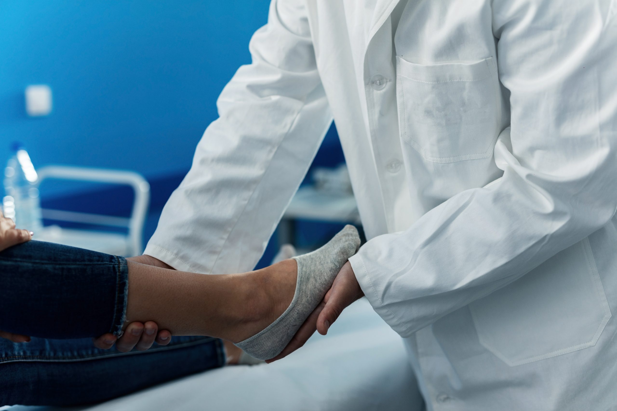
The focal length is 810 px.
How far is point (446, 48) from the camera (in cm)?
107.6
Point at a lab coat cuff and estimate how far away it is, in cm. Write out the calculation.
Location: (374, 295)
Opposite edges: (350, 257), (403, 337)
Size in pixels = sqrt((403 - 350)^2 + (337 - 257)^2) = 96 px
Actual size ≈ 12.9 cm
Distance from the camera = focal length * actual size / size in pixels = 810 * 12.9 / 96 = 108.8 cm
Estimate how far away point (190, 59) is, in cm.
278.3
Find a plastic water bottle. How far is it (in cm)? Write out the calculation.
Location: (21, 191)
Opposite edges: (15, 143), (27, 229)
Size in pixels = sqrt((27 - 15)^2 + (229 - 143)^2) = 87 px
Actual size ≈ 24.4 cm
Distance from the camera = focal length * actual size / size in pixels = 810 * 24.4 / 87 = 227.2 cm
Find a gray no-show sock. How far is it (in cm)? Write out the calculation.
Location: (305, 293)
Opposite edges: (257, 357), (354, 227)
Size in pixels = sqrt((354 - 257)^2 + (357 - 227)^2) = 162 px
Actual size ≈ 23.0 cm
Distance from the camera = focal length * actual size / size in pixels = 810 * 23.0 / 162 = 115.0 cm
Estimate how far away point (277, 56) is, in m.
1.29
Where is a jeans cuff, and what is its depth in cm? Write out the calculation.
Location: (120, 296)
Opposite edges: (118, 337), (123, 257)
Size in pixels = sqrt((123 - 118)^2 + (337 - 257)^2) = 80 px
Actual size ≈ 10.1 cm
Distance from the camera = focal length * actual size / size in pixels = 810 * 10.1 / 80 = 102.3 cm
